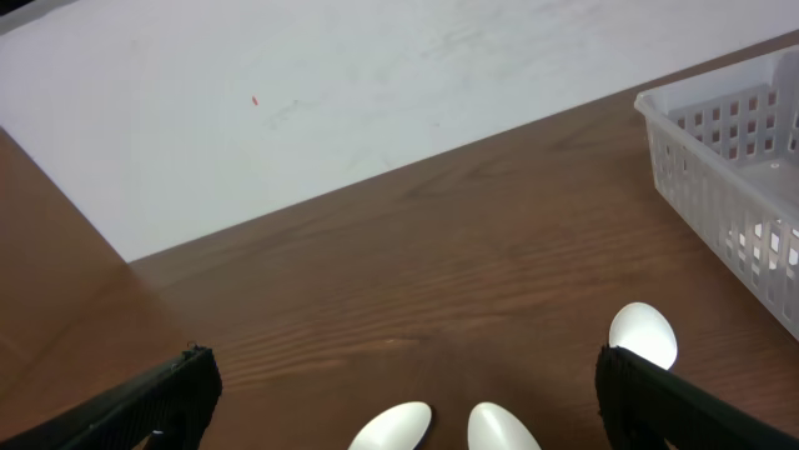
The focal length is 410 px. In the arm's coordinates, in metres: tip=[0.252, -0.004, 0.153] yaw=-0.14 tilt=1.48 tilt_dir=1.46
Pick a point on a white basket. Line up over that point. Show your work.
White basket: at (722, 119)
Spot straight below the gripper: below the picture
Gap right in the picture ≈ 0.245 m
Gap up in the picture ≈ 0.270 m
Picture right, in the arm's axes = (cos(yaw), sin(yaw)) = (cos(-0.14), sin(-0.14)) = (0.990, -0.140)
Picture up, in the arm's axes = (-sin(yaw), cos(yaw)) = (0.140, 0.990)
Move = gap right × picture right + gap up × picture up = 0.245 × (0.990, -0.140) + 0.270 × (0.140, 0.990) = (0.280, 0.233) m
Goal = tip + move = (0.252, -0.004) + (0.280, 0.233) = (0.532, 0.229) m
Length of the move = √(0.280² + 0.233²) = 0.364 m
Lined up already (within 0.02 m)? 0.364 ≥ 0.02, so no
